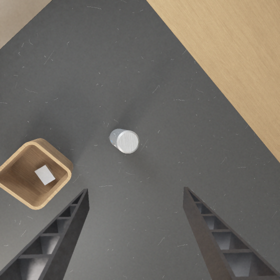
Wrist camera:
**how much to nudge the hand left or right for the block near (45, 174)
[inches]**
9.2 in to the left

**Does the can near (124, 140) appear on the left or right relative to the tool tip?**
Left

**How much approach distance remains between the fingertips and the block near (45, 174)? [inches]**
13.2 in

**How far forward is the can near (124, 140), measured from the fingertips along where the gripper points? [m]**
0.287 m

